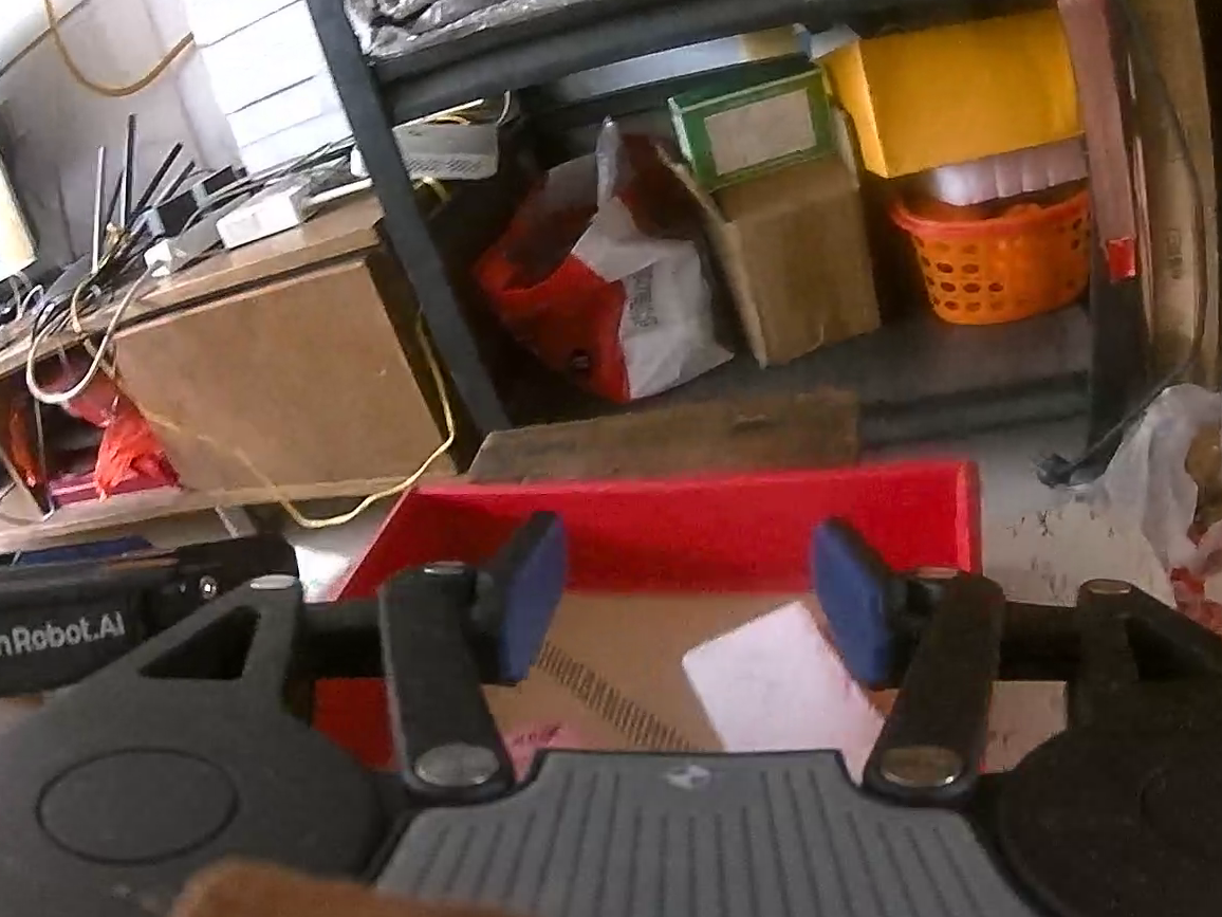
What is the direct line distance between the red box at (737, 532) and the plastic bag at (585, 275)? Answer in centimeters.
Roughly 37.4 cm.

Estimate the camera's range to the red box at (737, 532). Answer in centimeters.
Roughly 34.9 cm.

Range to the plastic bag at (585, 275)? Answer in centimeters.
Roughly 67.4 cm.

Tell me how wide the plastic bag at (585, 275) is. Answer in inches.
Roughly 7.0 in.

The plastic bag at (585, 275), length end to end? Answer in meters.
Roughly 0.249 m.

